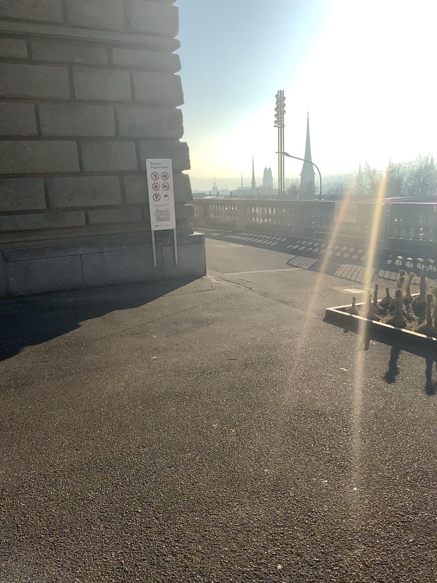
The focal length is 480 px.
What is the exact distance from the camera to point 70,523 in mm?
2240

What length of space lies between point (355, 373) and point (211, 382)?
115cm

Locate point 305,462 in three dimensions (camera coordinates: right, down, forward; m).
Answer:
(0.48, 0.98, 2.67)

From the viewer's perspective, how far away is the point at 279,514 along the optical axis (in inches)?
88.4

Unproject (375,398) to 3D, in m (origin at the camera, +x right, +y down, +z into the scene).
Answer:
(1.13, 0.81, 3.45)

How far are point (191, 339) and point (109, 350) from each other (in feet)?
2.63

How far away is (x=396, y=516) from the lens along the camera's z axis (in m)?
2.22

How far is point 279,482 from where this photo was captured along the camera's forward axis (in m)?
2.49

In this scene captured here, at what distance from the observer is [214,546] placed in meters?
2.06

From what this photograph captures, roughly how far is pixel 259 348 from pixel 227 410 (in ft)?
4.19

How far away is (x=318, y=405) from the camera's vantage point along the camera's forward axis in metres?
3.37

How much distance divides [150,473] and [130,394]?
1.08 metres

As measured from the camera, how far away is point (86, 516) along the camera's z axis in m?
2.28

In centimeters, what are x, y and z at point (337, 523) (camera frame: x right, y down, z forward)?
(54, 107, 218)

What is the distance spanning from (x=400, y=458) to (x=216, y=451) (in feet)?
3.39

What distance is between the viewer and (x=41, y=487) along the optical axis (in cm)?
253

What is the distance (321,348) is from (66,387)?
2.27 metres

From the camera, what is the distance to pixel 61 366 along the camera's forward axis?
4.21m
